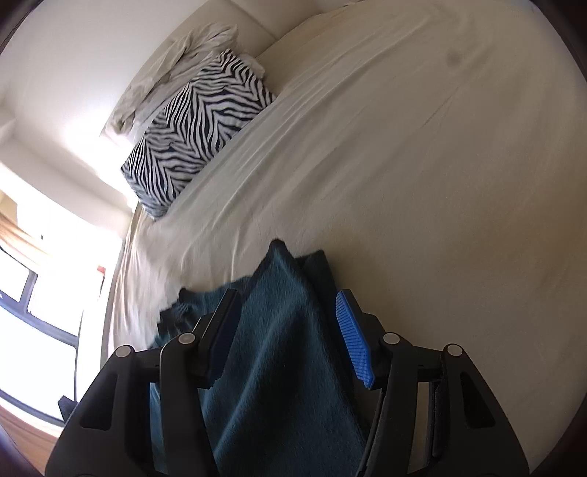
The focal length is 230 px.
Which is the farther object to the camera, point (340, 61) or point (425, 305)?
point (340, 61)

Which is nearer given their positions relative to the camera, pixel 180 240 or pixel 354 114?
pixel 354 114

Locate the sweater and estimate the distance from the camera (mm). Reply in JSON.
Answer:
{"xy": [278, 349], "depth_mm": 160}

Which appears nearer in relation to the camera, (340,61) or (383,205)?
(383,205)

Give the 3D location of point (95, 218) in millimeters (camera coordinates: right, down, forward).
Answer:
(-1783, -159, 1513)

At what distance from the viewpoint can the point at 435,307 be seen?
0.387 ft

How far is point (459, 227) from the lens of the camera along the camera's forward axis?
0.413 feet

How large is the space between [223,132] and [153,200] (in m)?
0.338

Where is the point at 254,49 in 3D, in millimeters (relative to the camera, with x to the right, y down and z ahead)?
(-217, -1136, 1028)

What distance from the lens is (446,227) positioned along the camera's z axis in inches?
5.23

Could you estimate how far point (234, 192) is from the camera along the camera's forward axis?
35.9cm

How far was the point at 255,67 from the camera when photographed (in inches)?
22.47

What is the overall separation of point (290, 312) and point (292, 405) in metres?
0.076

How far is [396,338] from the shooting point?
7.5cm

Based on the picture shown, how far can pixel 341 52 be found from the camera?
0.371 metres

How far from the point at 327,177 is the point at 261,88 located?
416 mm

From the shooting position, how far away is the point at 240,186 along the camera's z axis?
35.3 centimetres

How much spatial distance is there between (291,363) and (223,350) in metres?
0.092
